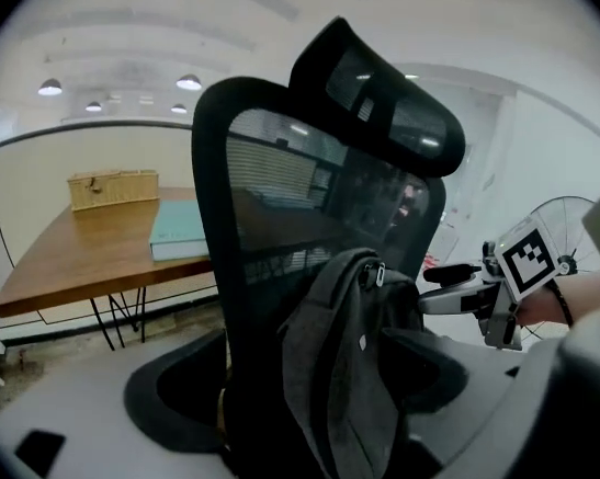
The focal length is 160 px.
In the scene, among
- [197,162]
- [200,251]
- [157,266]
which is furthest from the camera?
[200,251]

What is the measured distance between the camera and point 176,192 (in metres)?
0.603

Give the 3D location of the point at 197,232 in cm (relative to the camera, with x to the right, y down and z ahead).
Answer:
(-18.1, -1.3, 27.1)

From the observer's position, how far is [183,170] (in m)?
0.619

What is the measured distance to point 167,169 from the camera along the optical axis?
0.571m

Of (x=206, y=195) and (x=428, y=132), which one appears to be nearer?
(x=206, y=195)

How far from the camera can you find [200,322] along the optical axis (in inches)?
33.00

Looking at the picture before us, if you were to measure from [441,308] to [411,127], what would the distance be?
278 millimetres

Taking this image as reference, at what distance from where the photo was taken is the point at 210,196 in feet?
0.513

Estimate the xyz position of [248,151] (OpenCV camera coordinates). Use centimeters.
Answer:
(-5.7, -9.7, 16.8)

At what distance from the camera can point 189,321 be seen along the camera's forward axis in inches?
31.87

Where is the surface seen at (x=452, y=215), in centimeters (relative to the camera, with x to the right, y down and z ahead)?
(194.3, -34.1, 166.0)

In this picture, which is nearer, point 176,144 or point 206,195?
point 206,195

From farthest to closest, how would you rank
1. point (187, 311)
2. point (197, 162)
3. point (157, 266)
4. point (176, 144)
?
point (187, 311)
point (176, 144)
point (157, 266)
point (197, 162)

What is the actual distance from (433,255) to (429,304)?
227.2 cm

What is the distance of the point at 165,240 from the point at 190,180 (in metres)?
0.576

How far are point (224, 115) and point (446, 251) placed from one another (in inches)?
98.07

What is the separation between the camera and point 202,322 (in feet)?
2.773

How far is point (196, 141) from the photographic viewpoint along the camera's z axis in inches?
5.44

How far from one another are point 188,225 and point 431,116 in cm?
49.5

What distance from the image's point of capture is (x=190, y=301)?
2.872 ft

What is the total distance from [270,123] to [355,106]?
4.34 inches

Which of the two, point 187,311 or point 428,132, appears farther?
point 187,311
